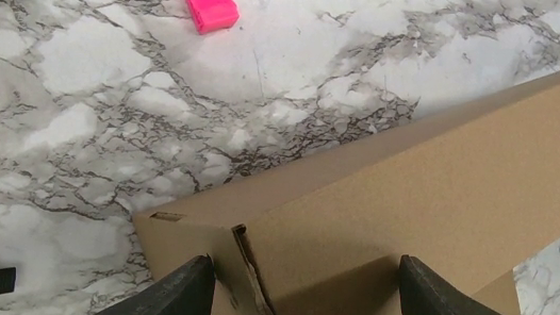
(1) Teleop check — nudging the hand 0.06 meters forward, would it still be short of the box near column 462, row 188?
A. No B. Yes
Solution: A
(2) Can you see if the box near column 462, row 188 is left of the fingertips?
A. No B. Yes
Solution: A
